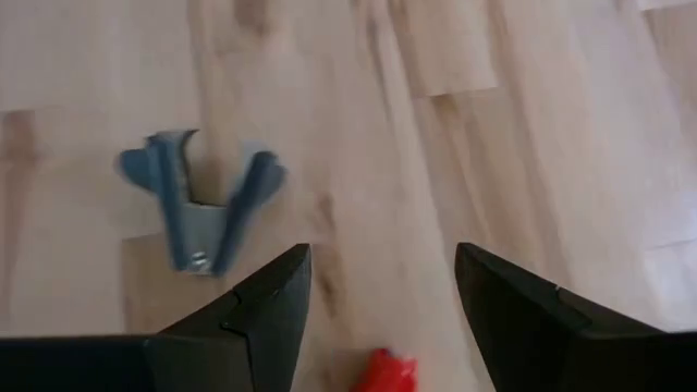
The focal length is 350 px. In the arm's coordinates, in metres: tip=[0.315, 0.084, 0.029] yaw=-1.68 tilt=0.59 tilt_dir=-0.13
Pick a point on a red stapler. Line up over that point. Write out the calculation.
Red stapler: at (383, 374)
Where the gripper would land: (378, 263)
Error right in the image ≈ 0.001 m
Error up in the image ≈ -0.042 m
Image right, in the arm's axes = (cos(yaw), sin(yaw)) = (cos(-1.68), sin(-1.68)) = (-0.109, -0.994)
Image up, in the arm's axes = (-sin(yaw), cos(yaw)) = (0.994, -0.109)
Move = error right × image right + error up × image up = 0.001 × (-0.109, -0.994) + (-0.042) × (0.994, -0.109) = (-0.042, 0.004) m
Goal = tip + move = (0.315, 0.084) + (-0.042, 0.004) = (0.273, 0.088) m
Distance to move = √((-0.042)² + 0.004²) = 0.042 m
Lined up before the move (within 0.02 m)? 0.042 ≥ 0.02, so no
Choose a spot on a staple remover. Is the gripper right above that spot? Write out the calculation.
Staple remover: at (203, 210)
Where the gripper would land: (378, 263)
Error right in the image ≈ -0.072 m
Error up in the image ≈ 0.020 m
Image right, in the arm's axes = (cos(yaw), sin(yaw)) = (cos(-1.68), sin(-1.68)) = (-0.109, -0.994)
Image up, in the arm's axes = (-sin(yaw), cos(yaw)) = (0.994, -0.109)
Move = error right × image right + error up × image up = -0.072 × (-0.109, -0.994) + 0.020 × (0.994, -0.109) = (0.028, 0.069) m
Goal = tip + move = (0.315, 0.084) + (0.028, 0.069) = (0.343, 0.153) m
Distance to move = √(0.028² + 0.069²) = 0.074 m
Lined up (within 0.02 m)? 0.074 ≥ 0.02, so no
